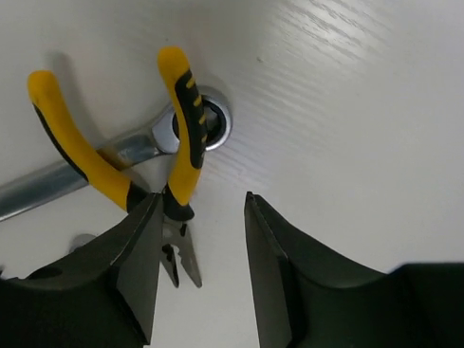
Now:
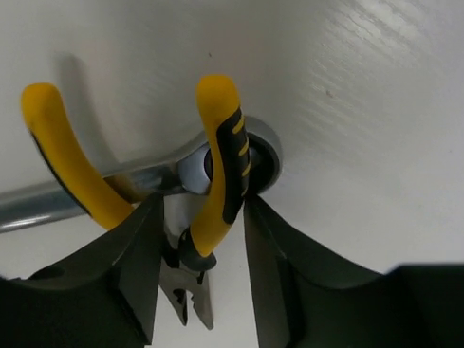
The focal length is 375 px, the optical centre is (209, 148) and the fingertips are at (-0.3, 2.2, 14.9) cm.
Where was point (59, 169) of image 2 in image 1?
[61, 141]
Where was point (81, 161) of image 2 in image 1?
[77, 136]
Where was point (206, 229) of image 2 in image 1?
[180, 178]
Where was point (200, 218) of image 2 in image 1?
[174, 170]
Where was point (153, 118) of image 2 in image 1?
[129, 96]
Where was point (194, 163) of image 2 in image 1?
[165, 127]
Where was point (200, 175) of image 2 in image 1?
[171, 137]
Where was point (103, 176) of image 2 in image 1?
[95, 149]
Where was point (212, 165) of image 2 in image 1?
[177, 122]
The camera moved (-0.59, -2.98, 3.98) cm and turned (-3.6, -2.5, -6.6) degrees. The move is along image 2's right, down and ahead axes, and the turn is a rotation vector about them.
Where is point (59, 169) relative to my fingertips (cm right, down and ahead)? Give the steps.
Match in image 1: (61, 141)
Lens distortion: small
With the camera's turn undone = (61, 141) rotated by (3.6, 2.5, 6.6) degrees = (82, 102)
Parallax in y = 102 − 169 = -67 px
Pixels from centre = 102 − 148 = -46 px
Depth = (focal length × move down − pixels from centre × move ahead) / parallax = (375 × (-2.98) − (-46) × 3.98) / (-67) = (-1117.5 − (-183.08)) / (-67) = -934.42 / (-67) = 13.9 cm
Right of the camera = (x − centre x) × depth / focal length = (59 − 209) × 13.9 / 375 = -5.6 cm
Down from the camera = (y − centre y) × depth / focal length = (169 − 148) × 13.9 / 375 = 0.8 cm
From the fingertips = (right, down, depth) − fingertips = (-5.6, 0.8, 13.9) − (-0.3, 2.2, 14.9) = (-5.3, -1.4, -1.0) cm
If I closed now, would that point be between the fingertips? no
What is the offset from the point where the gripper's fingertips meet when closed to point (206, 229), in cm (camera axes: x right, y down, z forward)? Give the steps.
Match in image 1: (180, 178)
Lens distortion: small
With the camera's turn undone = (180, 178) rotated by (3.6, 2.5, 6.6) degrees = (195, 152)
Parallax in y = 152 − 229 = -77 px
Pixels from centre = 152 − 148 = 4 px
Depth = (focal length × move down − pixels from centre × move ahead) / parallax = (375 × (-2.98) − 4 × 3.98) / (-77) = (-1117.5 − 15.92) / (-77) = -1133.42 / (-77) = 14.7 cm
Right of the camera = (x − centre x) × depth / focal length = (206 − 209) × 14.7 / 375 = -0.1 cm
Down from the camera = (y − centre y) × depth / focal length = (229 − 148) × 14.7 / 375 = 3.2 cm
From the fingertips = (right, down, depth) − fingertips = (-0.1, 3.2, 14.7) − (-0.3, 2.2, 14.9) = (0.2, 1.0, -0.2) cm
If I closed now, would that point be between the fingertips? yes
